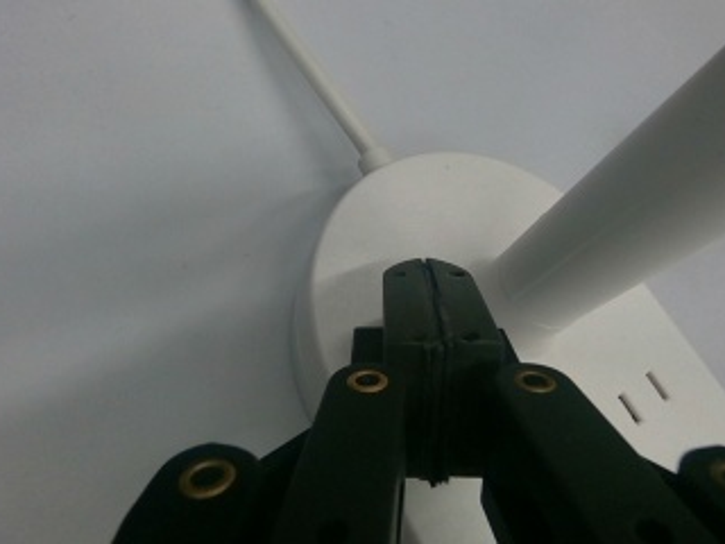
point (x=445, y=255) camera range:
126 millimetres
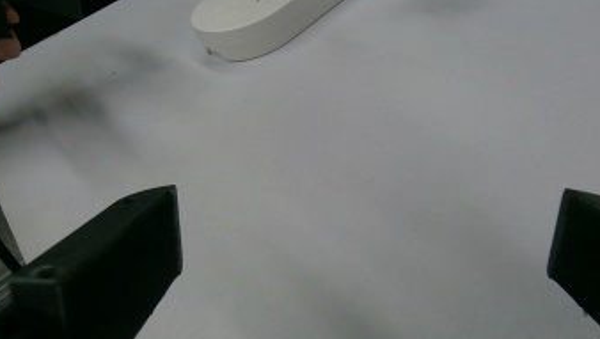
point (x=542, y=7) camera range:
255 millimetres
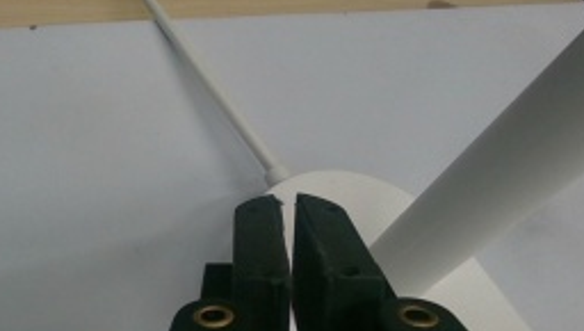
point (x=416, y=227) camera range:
140 millimetres
